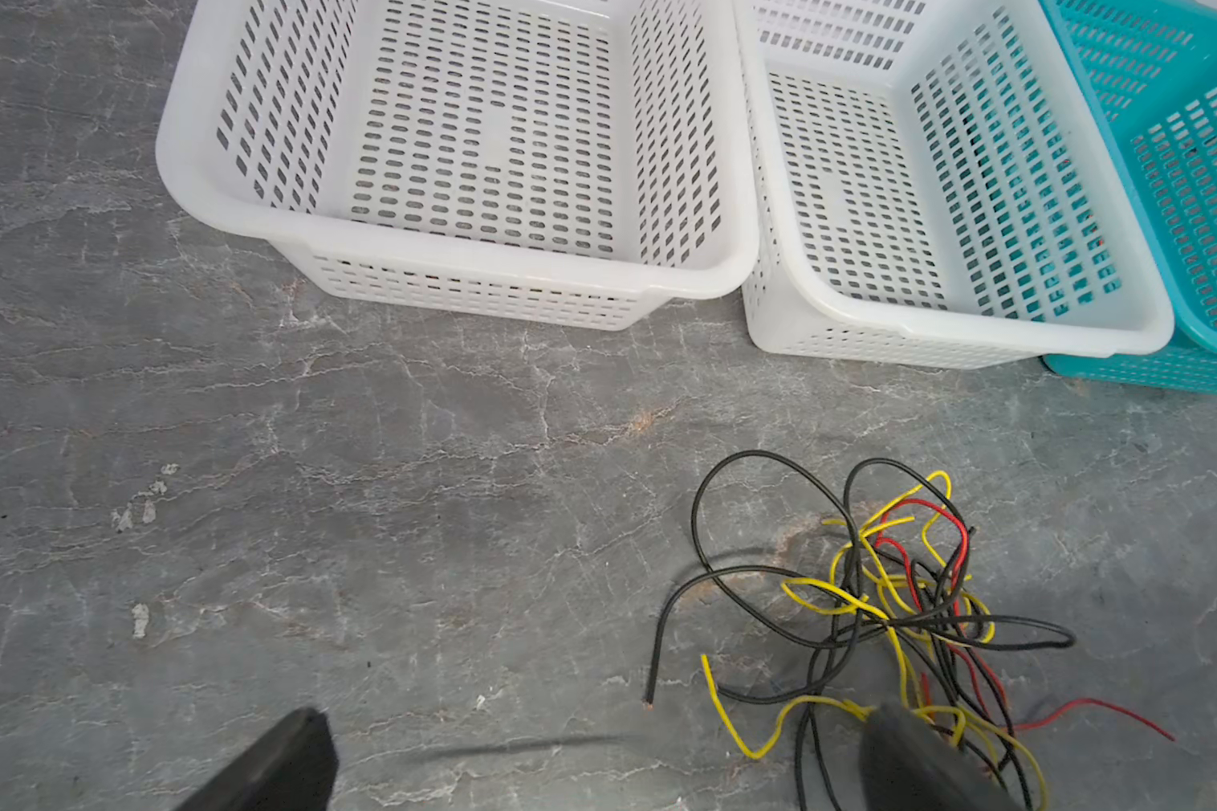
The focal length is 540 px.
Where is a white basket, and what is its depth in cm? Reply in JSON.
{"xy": [409, 112], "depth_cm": 37.1}
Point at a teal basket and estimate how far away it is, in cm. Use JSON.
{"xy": [1216, 218], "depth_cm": 49.4}
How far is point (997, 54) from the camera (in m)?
0.428
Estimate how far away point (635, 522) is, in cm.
32.0
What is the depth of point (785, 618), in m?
0.322
